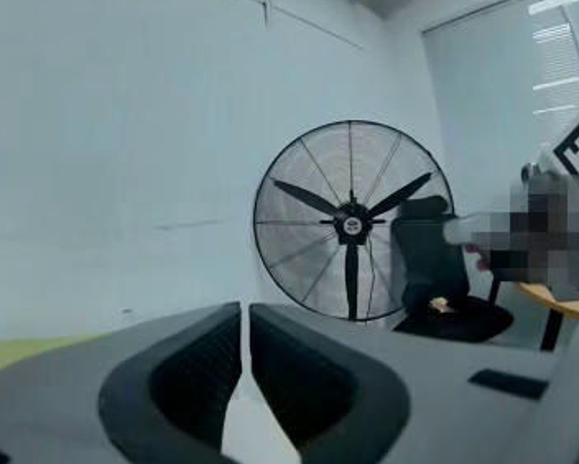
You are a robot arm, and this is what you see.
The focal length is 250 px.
From the viewpoint of this photo, pixel (313,262) is 1.05 m away.
Ranking pixel (395,94) and pixel (290,127) by depth, the farther comes out as pixel (395,94).
Pixel (448,153) sits 1.72 m from the camera.
The depth of pixel (290,254) is 1.06 m.
Measured in 3D, the distance from pixel (448,153) to pixel (143,55) is 2.05 m.
